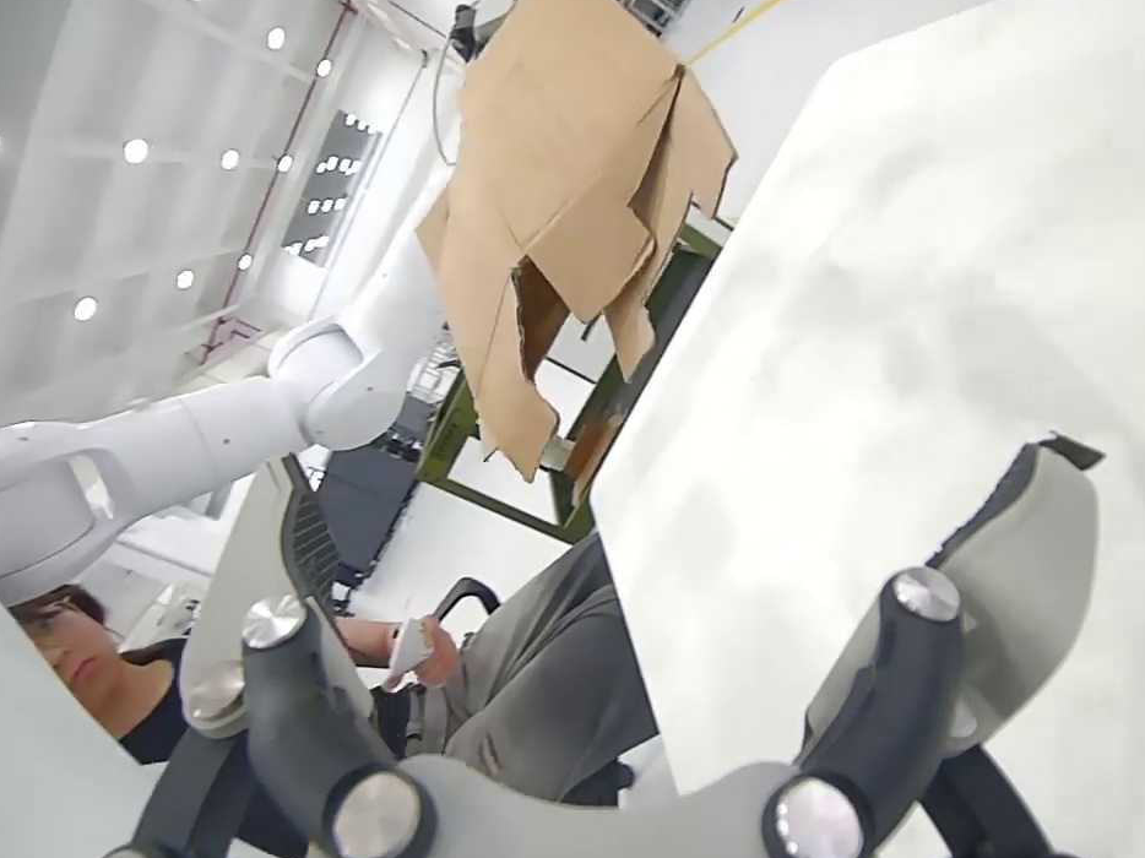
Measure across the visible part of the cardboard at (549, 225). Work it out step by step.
Real span ≈ 15.0 cm
Endpoints: (472, 390), (643, 28)
Span in pixels = √((643 - 472)² + (390 - 28)²) = 400 px
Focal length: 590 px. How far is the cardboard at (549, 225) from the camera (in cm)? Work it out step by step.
Distance = focal length × real span / span in pixels = 590 × 15.0 / 400 = 22.1 cm
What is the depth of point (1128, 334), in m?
0.252
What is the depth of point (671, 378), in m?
0.697
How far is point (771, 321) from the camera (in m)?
0.539
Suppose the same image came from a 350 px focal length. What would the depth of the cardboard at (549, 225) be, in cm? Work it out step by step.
Distance = focal length × real span / span in pixels = 350 × 15.0 / 400 = 13.1 cm
